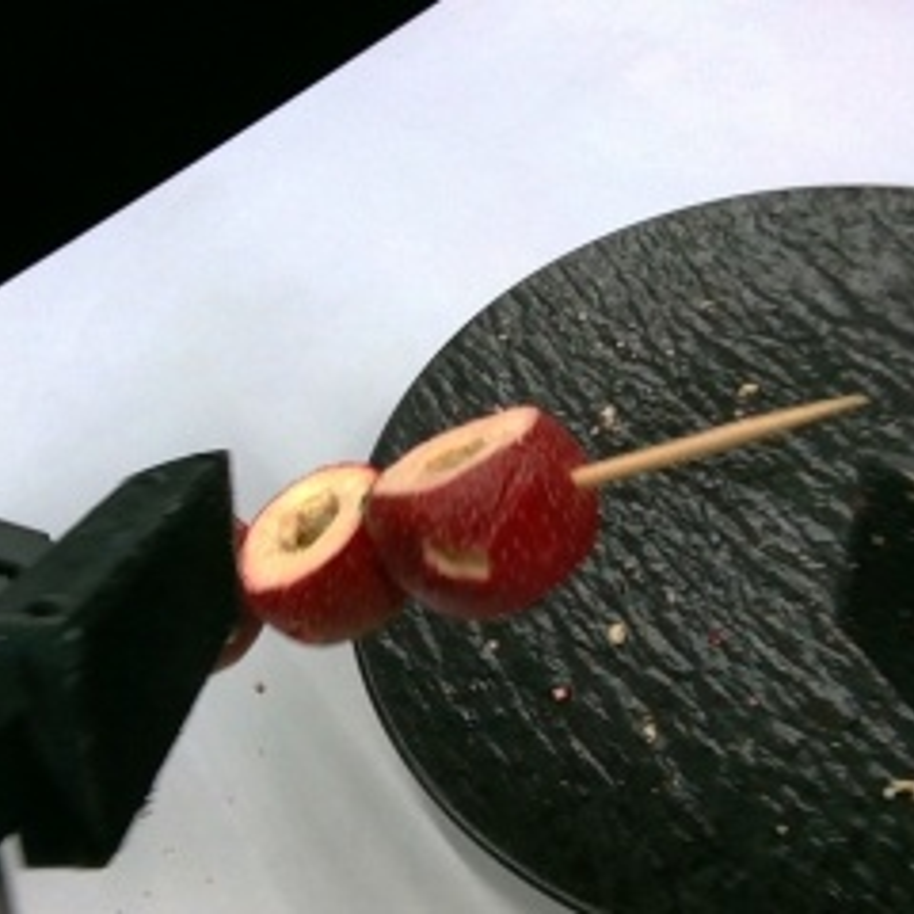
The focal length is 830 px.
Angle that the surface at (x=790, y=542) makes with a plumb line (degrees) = 89
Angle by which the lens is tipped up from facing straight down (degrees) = 47
